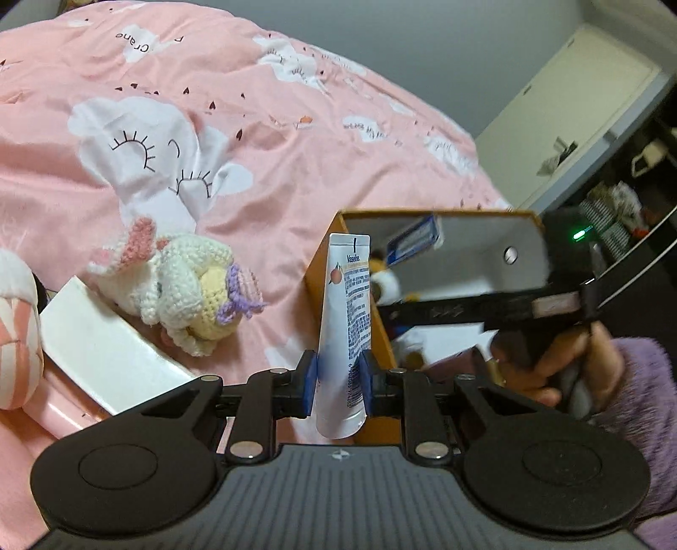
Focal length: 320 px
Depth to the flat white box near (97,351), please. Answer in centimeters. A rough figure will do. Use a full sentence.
The flat white box near (97,351) appears at a camera distance of 16 cm.
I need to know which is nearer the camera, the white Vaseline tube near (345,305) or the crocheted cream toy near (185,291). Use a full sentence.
Between the white Vaseline tube near (345,305) and the crocheted cream toy near (185,291), the one closer to the camera is the white Vaseline tube.
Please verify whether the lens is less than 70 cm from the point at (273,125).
yep
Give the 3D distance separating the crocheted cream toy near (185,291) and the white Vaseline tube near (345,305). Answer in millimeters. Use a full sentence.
The actual distance between the crocheted cream toy near (185,291) and the white Vaseline tube near (345,305) is close to 102 mm.
